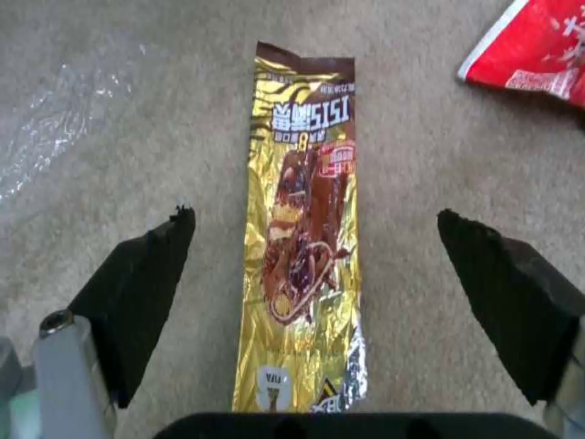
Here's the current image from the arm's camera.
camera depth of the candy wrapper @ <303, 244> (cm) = 18.2
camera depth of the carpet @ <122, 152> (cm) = 20.8
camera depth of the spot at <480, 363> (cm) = 17.7
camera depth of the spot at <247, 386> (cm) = 15.2
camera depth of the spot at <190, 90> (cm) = 22.4
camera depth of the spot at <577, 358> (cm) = 6.9
